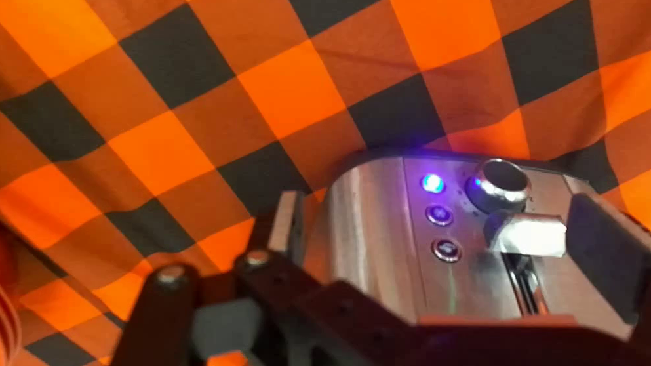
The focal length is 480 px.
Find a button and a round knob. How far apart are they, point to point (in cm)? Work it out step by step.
Button: at (439, 214), depth ~ 20.1 cm
Round knob: at (497, 186), depth ~ 20.1 cm
Gap across the image ~ 2.7 cm
Depth gap = 20.1 - 20.1 = 0.0 cm
Total distance = sqrt(gap across the image**2 + depth gap**2) = sqrt(2.7**2 + 0.0**2) = 2.7 cm
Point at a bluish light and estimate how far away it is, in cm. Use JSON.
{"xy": [431, 183], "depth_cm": 21.3}
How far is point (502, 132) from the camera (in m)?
0.242
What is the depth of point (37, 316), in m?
0.329
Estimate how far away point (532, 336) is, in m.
0.094
